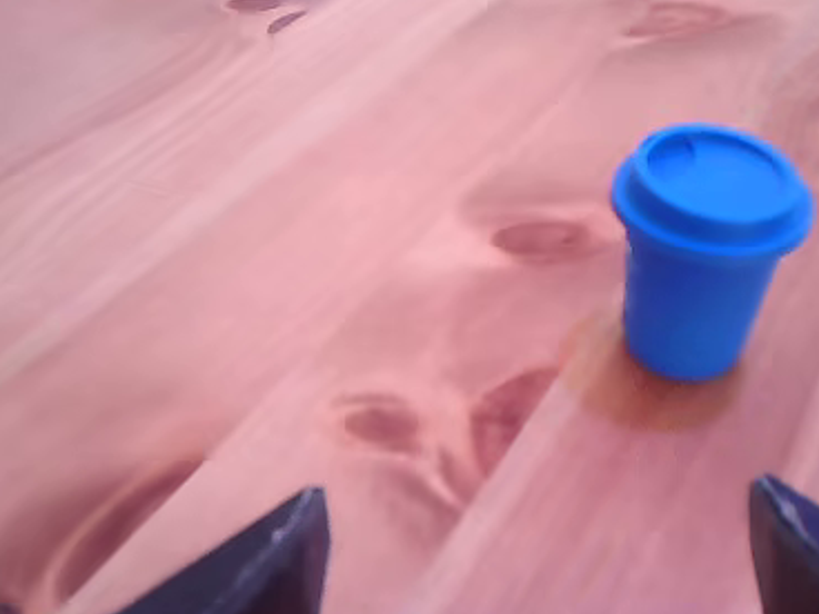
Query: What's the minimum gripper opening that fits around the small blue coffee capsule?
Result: 32 millimeters
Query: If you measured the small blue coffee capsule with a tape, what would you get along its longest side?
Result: 48 millimeters
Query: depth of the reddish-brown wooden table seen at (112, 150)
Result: 257 millimeters
